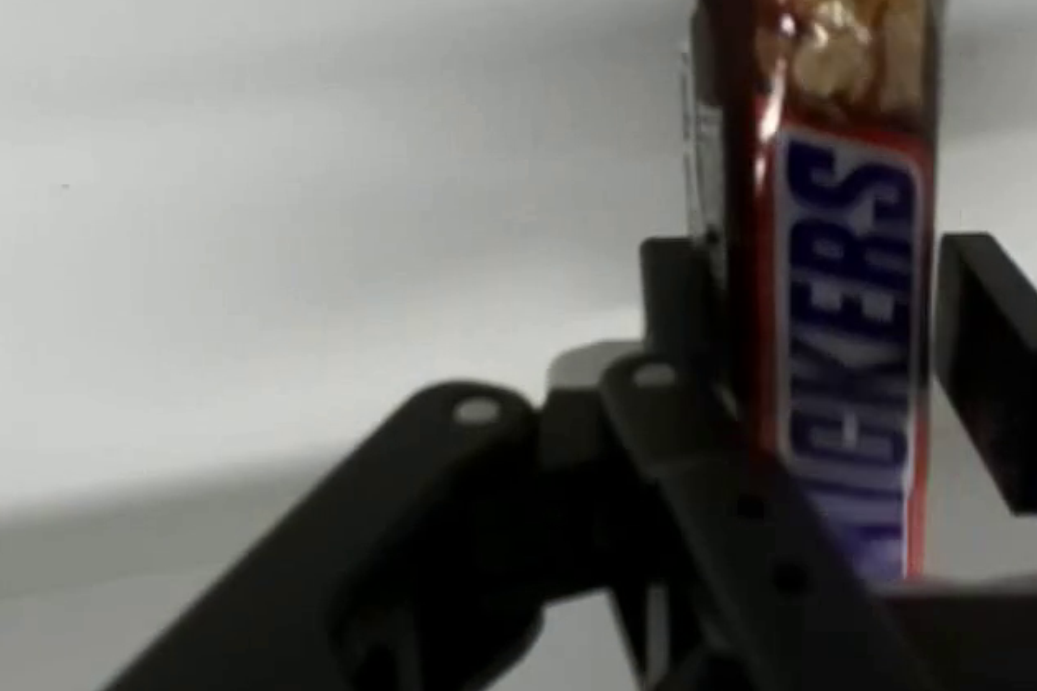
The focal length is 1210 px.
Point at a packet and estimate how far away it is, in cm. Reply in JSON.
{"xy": [851, 262], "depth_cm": 14.8}
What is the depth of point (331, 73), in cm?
18.4
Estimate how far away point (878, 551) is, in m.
0.157
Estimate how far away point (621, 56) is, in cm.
19.3
